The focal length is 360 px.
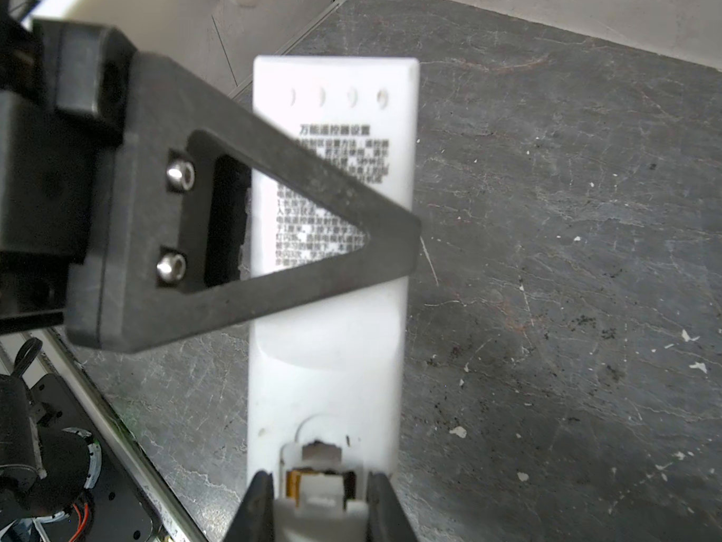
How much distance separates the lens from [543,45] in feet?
1.71

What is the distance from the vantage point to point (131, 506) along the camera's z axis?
10.73 inches

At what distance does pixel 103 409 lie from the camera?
0.33 metres

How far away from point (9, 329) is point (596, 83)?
589mm

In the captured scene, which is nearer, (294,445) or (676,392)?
(294,445)

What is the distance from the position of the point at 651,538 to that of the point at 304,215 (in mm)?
328

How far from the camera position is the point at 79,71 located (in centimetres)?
6.9

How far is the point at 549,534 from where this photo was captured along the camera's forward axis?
0.26 m

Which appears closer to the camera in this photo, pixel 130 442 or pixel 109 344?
pixel 109 344

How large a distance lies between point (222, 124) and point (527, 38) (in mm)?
580

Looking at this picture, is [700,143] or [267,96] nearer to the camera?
[267,96]

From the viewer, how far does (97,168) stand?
78 millimetres

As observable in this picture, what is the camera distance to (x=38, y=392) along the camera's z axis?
324 millimetres

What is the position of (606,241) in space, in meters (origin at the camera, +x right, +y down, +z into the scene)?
(0.235, -0.026, 0.374)

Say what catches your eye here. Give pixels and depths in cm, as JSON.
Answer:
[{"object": "remote control", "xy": [333, 353], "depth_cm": 10.2}]

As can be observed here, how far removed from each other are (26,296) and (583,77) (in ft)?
1.92

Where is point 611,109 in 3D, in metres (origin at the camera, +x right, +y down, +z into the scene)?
(0.287, -0.175, 0.455)

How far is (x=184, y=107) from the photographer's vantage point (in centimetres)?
8.1
